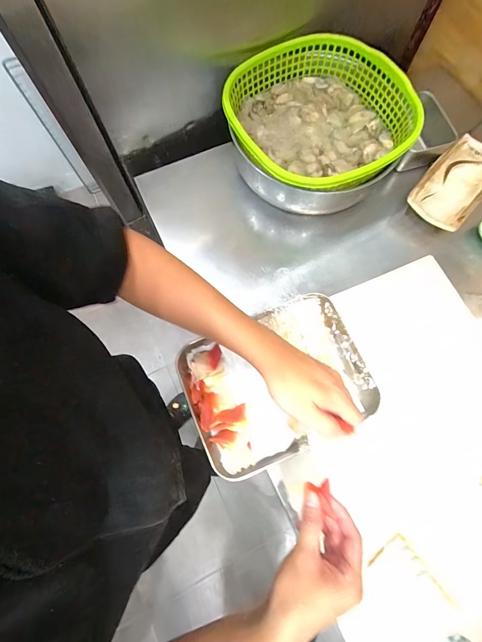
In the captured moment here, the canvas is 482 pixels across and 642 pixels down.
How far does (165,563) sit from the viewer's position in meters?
1.109

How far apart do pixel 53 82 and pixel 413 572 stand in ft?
2.847

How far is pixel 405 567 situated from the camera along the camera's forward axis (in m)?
0.384

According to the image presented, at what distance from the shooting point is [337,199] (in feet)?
1.678

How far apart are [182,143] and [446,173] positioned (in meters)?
0.542

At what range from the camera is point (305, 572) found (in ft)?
0.910

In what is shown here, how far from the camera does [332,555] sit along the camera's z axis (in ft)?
1.029

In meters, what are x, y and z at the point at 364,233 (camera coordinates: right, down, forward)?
(0.260, -0.185, 0.615)

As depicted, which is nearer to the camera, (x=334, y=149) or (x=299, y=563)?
(x=299, y=563)

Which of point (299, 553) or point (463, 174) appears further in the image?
point (463, 174)

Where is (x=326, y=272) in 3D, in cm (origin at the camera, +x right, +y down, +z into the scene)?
(19.7, -11.3, 67.5)

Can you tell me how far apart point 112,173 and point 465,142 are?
0.725 m

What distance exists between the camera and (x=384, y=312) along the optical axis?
19.97 inches

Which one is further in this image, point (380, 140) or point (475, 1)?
point (475, 1)

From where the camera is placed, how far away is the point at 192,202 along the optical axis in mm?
621

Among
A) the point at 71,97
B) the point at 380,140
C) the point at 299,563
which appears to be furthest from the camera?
the point at 380,140

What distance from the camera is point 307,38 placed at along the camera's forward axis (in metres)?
0.542

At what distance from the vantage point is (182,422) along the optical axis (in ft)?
4.127

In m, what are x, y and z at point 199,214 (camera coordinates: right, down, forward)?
(-0.089, -0.228, 0.623)

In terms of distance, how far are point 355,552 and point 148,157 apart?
74.5 cm

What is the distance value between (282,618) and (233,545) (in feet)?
3.452

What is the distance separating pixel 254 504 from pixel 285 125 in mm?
1292

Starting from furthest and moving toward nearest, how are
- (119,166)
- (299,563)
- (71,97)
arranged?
(119,166)
(71,97)
(299,563)
